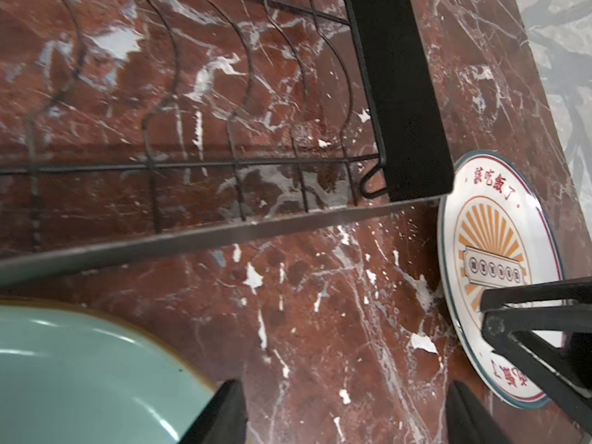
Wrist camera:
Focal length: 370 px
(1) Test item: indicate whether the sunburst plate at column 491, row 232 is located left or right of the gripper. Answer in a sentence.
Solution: It's right for the sunburst plate at column 491, row 232.
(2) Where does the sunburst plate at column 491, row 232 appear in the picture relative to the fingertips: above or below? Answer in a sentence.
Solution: In the picture, the sunburst plate at column 491, row 232 is above the fingertips.
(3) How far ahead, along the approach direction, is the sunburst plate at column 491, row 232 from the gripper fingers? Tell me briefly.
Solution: Approximately 22.9 centimetres.
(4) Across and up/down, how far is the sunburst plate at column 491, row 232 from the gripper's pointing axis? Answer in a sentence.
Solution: Move 13.3 centimetres right and 9.6 centimetres down.
